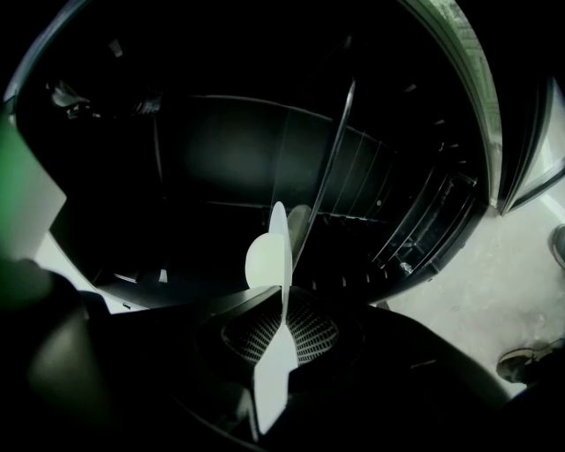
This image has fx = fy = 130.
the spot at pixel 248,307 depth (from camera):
0.06 metres.
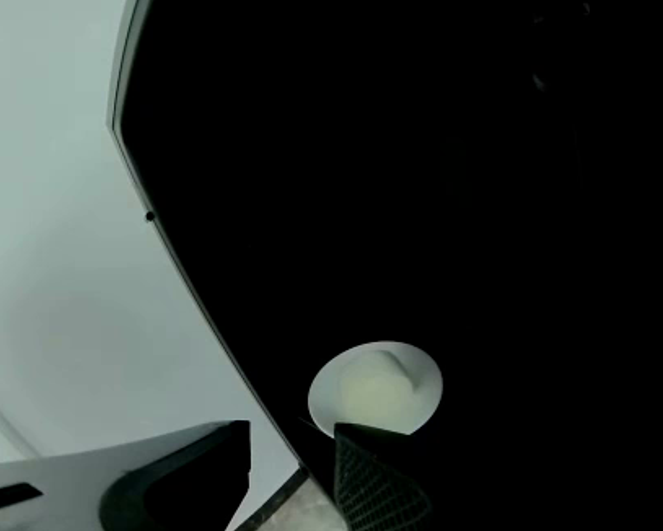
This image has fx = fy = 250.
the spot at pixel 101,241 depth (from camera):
0.36 metres.
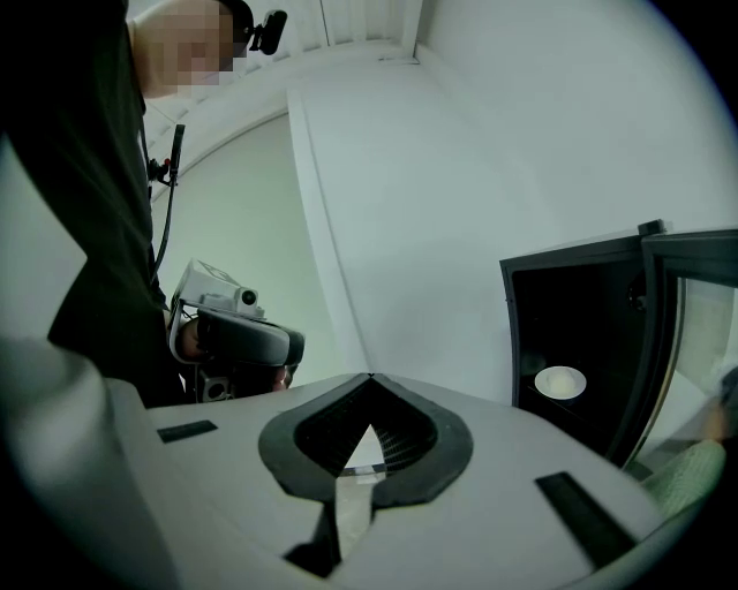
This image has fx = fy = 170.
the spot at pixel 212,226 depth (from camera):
0.84 metres.
